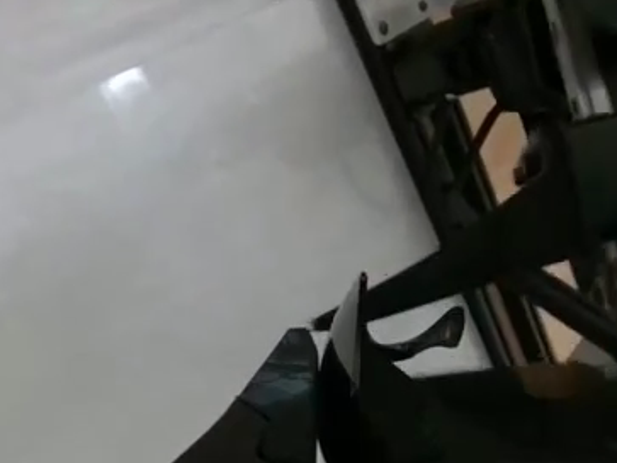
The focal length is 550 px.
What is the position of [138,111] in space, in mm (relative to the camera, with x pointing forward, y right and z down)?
(321, -101, -71)

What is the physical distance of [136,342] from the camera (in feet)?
1.02

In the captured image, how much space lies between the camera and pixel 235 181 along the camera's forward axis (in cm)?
36.0

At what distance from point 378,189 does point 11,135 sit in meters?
0.27

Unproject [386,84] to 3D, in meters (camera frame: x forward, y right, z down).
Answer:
(0.439, 0.059, -0.113)

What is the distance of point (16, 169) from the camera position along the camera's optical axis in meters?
0.28

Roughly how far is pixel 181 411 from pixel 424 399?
28.0cm

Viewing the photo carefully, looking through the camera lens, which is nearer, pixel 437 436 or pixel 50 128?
pixel 437 436

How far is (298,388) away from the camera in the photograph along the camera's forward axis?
0.250 feet

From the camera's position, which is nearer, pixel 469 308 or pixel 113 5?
pixel 113 5

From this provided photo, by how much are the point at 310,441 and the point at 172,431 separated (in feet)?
0.94

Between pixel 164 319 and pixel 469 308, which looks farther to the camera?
pixel 469 308

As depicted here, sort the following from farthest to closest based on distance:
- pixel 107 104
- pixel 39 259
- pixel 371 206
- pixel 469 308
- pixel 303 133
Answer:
pixel 469 308 → pixel 371 206 → pixel 303 133 → pixel 107 104 → pixel 39 259

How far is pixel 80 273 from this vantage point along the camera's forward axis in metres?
0.29

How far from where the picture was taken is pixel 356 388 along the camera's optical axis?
76mm

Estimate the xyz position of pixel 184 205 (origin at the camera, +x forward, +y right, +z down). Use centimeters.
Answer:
(33.6, -7.7, -1.6)

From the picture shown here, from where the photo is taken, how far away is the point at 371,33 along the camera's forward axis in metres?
0.42

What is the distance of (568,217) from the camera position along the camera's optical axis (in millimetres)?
138

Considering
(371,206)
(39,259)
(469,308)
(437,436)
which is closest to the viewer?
(437,436)

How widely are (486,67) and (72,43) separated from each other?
0.895 ft

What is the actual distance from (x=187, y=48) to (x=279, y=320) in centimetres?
18.7

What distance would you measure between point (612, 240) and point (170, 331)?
247mm

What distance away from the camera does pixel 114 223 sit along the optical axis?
30.7 cm
